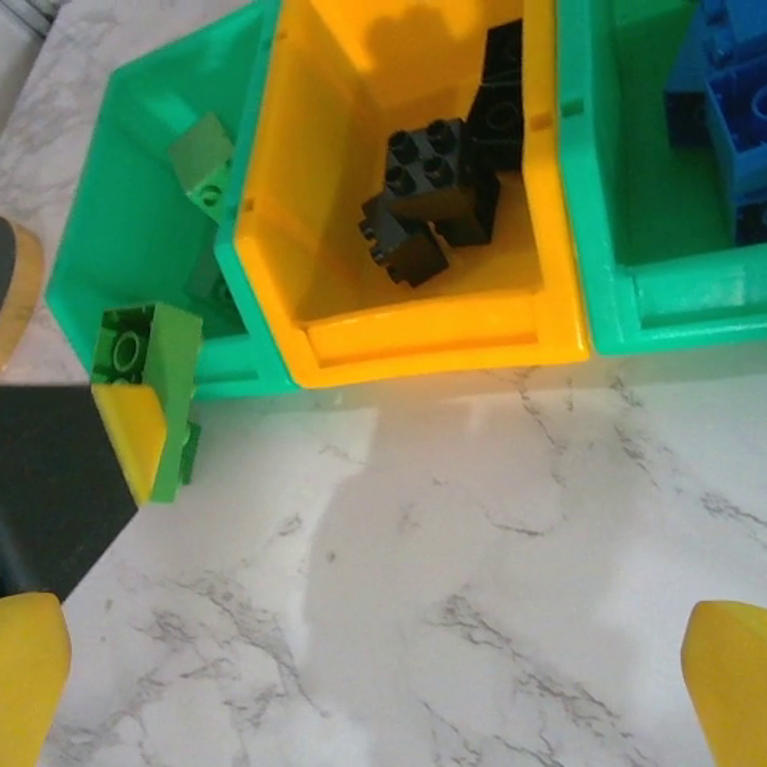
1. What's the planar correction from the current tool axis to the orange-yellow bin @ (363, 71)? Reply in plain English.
Just 8 mm to the left and 86 mm up.
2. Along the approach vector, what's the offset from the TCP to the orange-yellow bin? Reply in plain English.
Something like 277 mm.
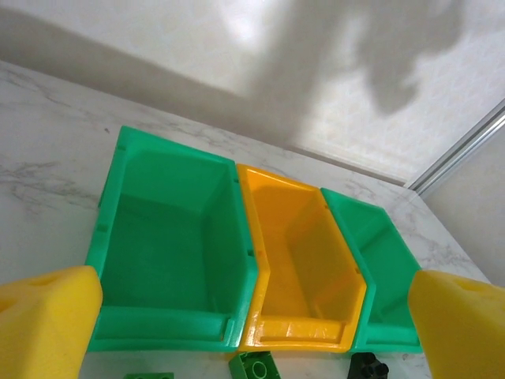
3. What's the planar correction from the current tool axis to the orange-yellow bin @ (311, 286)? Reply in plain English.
Just 63 mm to the right and 195 mm down.
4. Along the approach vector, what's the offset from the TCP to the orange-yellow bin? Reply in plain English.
Something like 181 mm.
